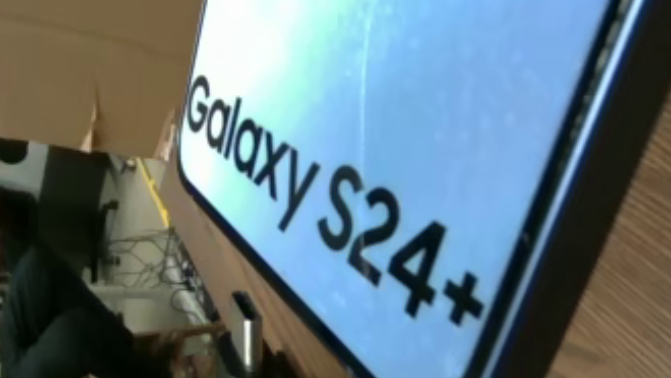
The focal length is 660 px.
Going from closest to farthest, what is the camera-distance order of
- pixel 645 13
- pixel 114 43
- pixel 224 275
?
pixel 645 13 → pixel 224 275 → pixel 114 43

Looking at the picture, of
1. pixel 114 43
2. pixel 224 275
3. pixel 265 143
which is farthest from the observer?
pixel 114 43

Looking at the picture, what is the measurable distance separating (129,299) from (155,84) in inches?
110.30

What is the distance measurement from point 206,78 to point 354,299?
0.175 ft

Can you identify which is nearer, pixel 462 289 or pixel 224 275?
pixel 462 289

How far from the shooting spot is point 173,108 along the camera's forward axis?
0.876m

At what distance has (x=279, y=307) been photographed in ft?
1.990

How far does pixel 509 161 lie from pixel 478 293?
1.1 cm

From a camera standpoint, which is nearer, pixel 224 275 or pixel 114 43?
pixel 224 275

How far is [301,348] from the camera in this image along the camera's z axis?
0.568 metres

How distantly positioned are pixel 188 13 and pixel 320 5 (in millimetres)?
815

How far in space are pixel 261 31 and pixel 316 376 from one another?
0.488 meters

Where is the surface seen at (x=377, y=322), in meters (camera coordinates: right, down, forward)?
(0.004, 0.013, 0.063)

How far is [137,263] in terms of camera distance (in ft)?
11.141

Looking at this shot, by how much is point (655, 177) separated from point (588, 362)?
0.098 metres

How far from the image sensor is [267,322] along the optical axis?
2.038 ft

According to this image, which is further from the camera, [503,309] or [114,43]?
[114,43]

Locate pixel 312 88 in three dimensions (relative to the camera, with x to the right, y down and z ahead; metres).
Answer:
(-0.003, -0.012, 0.078)

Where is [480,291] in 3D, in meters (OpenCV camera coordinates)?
(0.011, 0.008, 0.054)

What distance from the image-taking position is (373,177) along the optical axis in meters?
0.067

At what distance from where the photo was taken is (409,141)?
0.206 ft

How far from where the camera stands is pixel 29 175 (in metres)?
3.544

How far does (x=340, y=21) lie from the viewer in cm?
7.5
